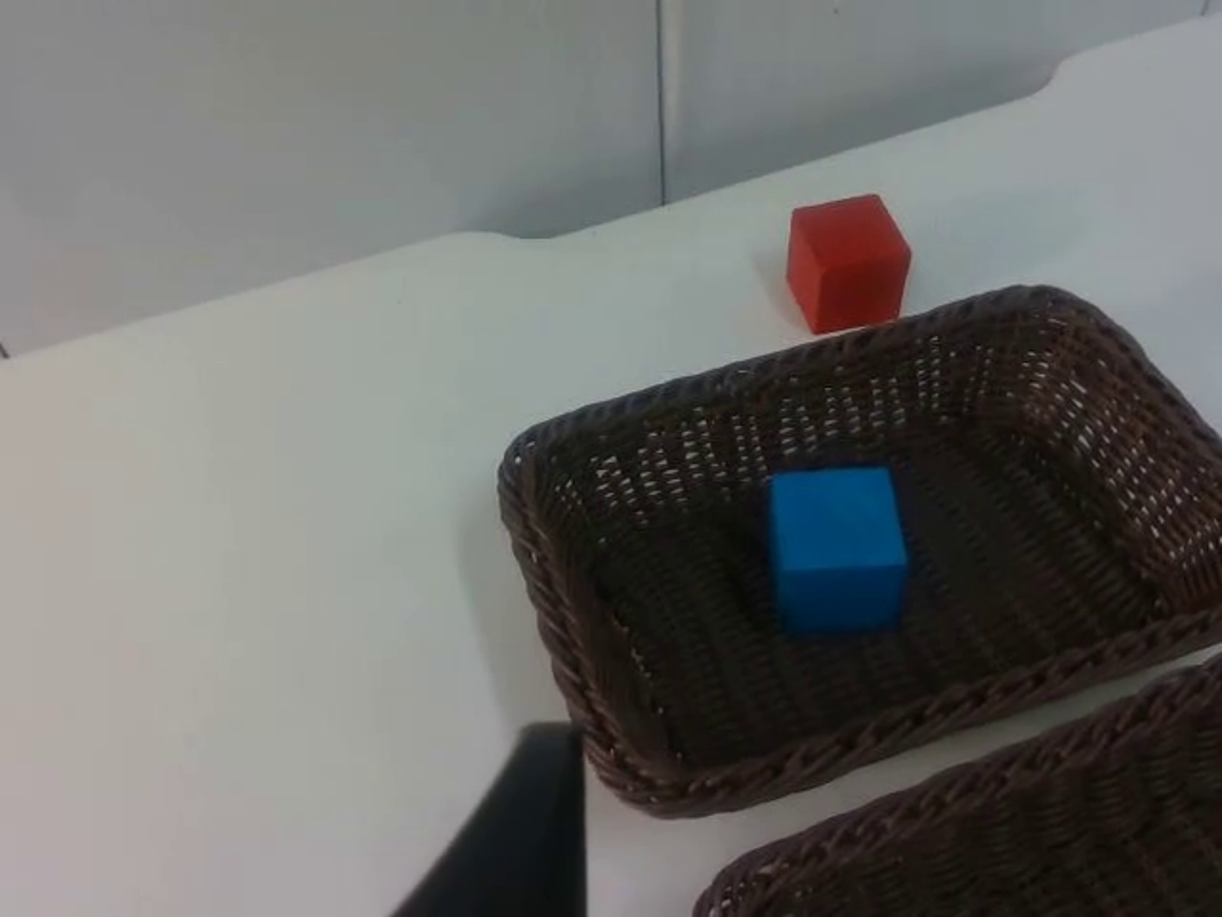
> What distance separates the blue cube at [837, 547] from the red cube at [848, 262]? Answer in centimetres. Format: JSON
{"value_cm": 19.5}
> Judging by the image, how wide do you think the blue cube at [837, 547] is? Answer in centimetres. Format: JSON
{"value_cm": 5.4}
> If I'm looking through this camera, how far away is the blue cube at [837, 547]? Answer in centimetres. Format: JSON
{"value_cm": 46.8}
